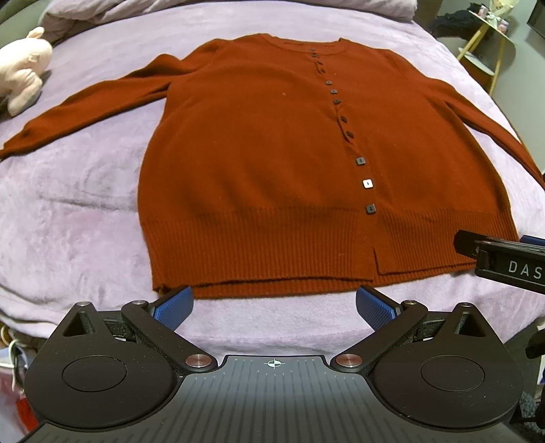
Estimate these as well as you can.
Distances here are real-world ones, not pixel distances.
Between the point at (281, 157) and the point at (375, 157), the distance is 114 millimeters.
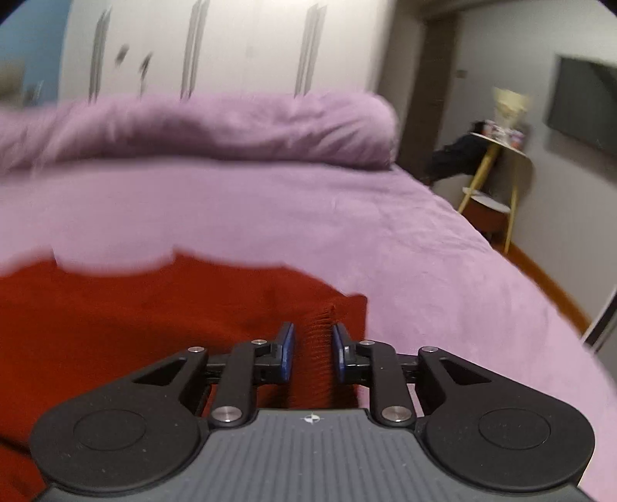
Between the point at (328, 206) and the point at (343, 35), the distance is 1826 millimeters.
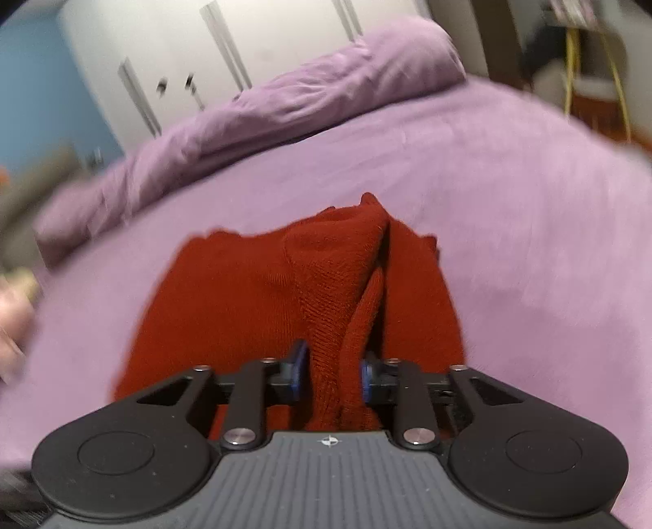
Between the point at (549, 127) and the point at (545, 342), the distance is 351 millimeters.
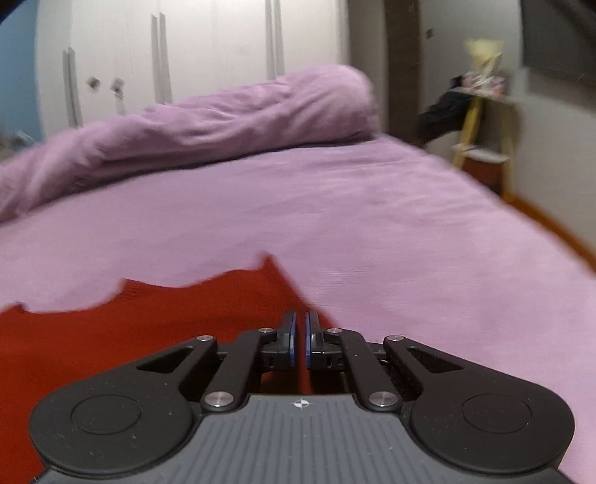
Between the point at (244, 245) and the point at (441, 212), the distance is 226 millimeters.
